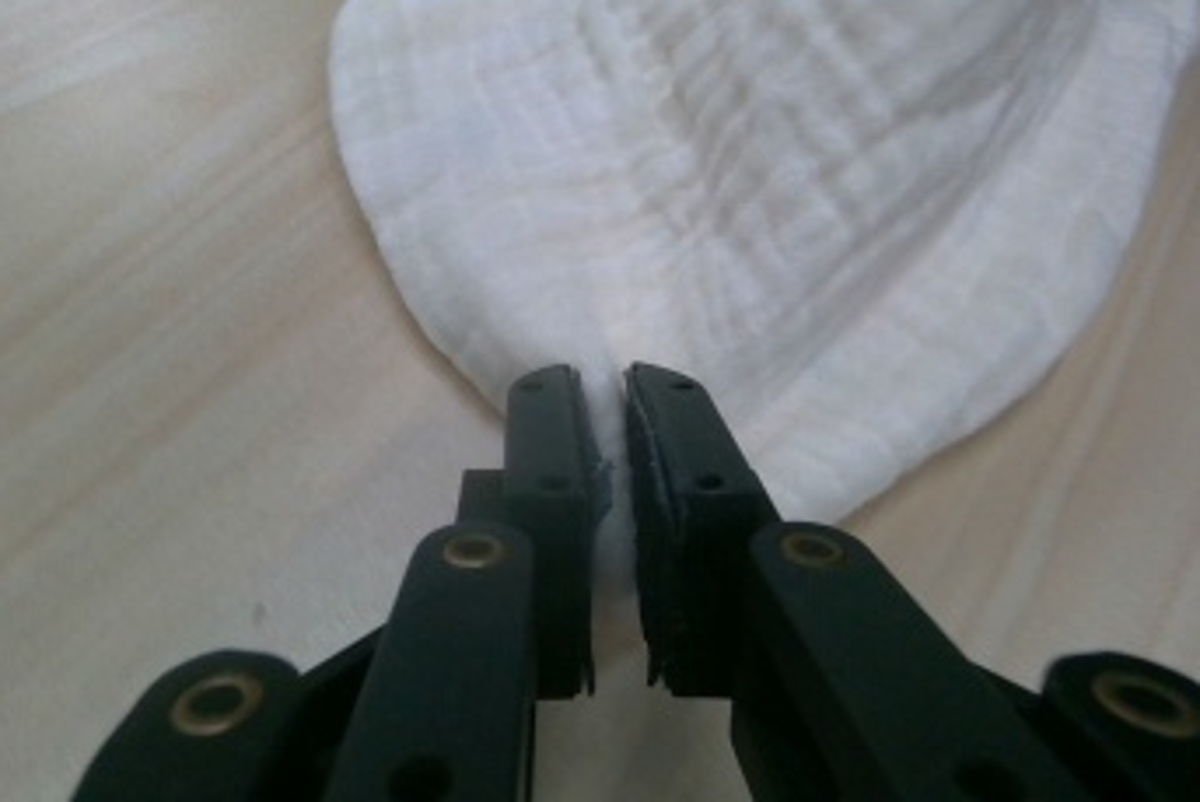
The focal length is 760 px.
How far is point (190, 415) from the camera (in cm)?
11.6
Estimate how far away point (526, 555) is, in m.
0.068
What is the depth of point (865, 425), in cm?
10.2
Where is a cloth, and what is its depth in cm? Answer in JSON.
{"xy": [771, 176], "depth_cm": 12.6}
